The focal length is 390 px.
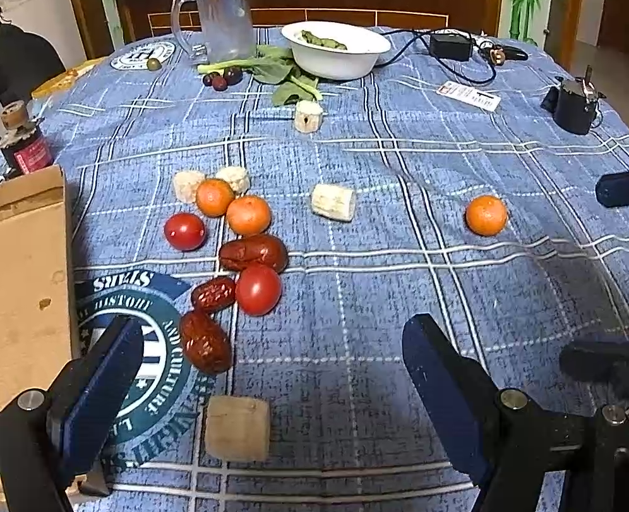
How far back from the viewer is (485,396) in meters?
0.080

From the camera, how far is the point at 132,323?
104mm

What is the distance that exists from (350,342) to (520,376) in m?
0.113

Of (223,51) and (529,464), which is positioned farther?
(223,51)

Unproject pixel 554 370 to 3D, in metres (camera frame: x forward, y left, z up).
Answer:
(0.213, -0.158, -0.078)

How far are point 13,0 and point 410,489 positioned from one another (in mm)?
1844

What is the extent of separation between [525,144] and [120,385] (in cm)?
44.7

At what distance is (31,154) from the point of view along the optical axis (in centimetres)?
34.9

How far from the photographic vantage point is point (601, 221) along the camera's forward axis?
0.298m

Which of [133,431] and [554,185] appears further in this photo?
[554,185]

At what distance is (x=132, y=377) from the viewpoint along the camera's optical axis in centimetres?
10.0

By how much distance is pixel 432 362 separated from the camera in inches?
3.83

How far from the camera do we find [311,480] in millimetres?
178

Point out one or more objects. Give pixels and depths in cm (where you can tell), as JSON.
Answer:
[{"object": "pale cut cube", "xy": [238, 429], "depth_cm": 17.3}, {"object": "cube cluster wrinkled red dates", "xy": [204, 341], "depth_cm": 21.2}, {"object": "blue plaid tabletop", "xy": [418, 306]}]

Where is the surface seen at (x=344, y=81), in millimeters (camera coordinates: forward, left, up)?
(488, -44, 232)

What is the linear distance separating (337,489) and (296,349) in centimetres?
8.9

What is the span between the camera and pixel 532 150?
378mm
